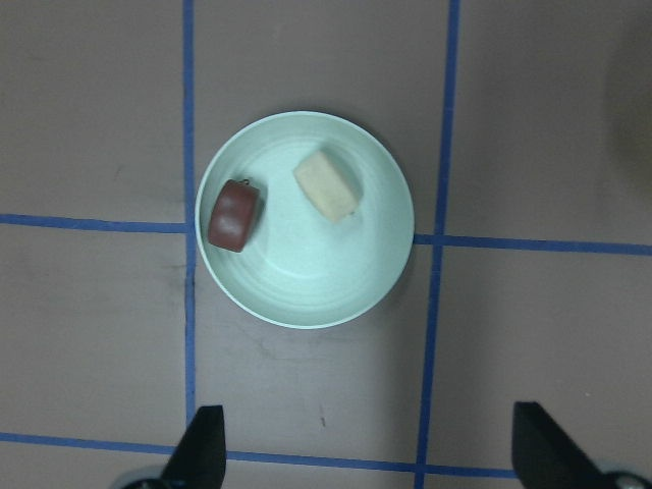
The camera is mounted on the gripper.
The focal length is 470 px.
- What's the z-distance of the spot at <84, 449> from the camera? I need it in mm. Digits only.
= 507
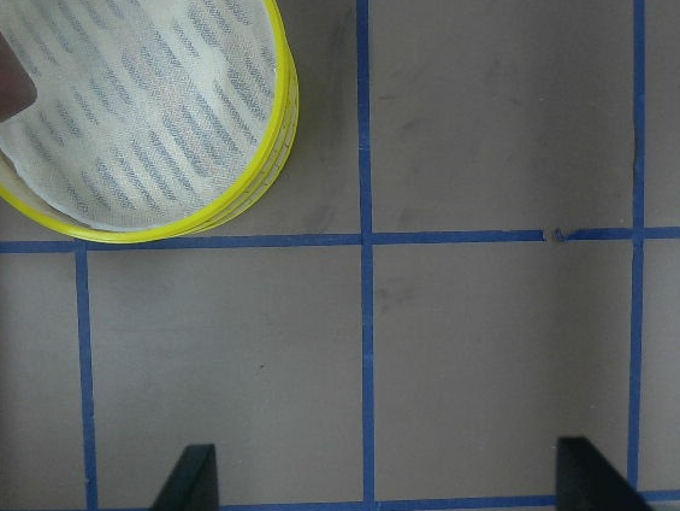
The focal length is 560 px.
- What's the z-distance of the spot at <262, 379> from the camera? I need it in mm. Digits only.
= 489
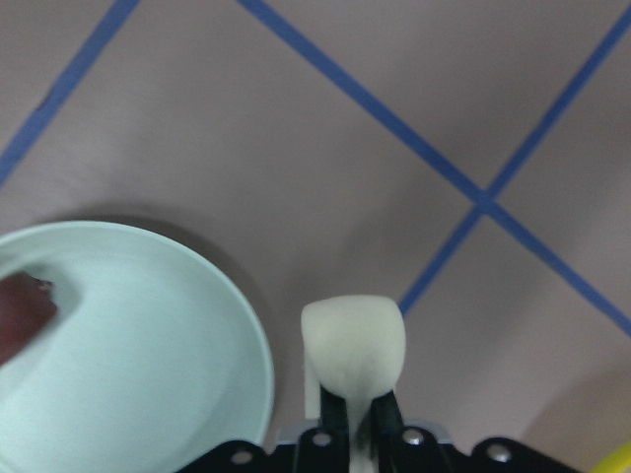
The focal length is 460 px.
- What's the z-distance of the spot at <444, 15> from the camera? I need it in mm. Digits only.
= 276
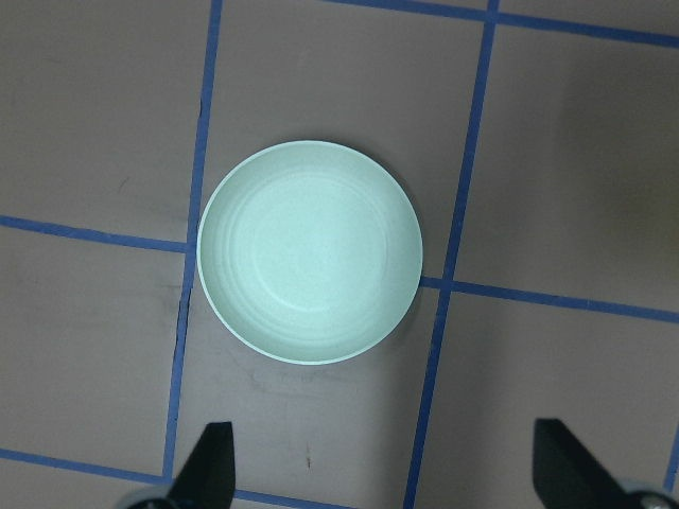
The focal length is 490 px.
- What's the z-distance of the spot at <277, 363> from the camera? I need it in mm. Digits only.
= 477
